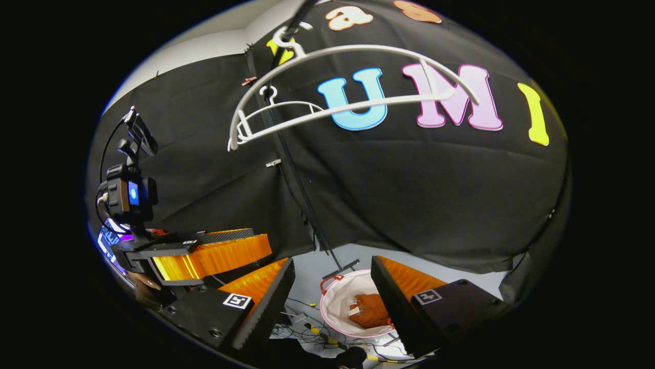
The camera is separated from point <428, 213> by 0.662 metres.
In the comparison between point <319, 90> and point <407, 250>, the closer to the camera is point <319, 90>.
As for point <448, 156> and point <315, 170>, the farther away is point <315, 170>.
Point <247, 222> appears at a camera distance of 0.910 metres.
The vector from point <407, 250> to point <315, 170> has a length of 0.893 metres.
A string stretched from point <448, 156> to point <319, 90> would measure 0.600 metres.
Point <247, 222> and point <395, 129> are 0.974 metres apart.
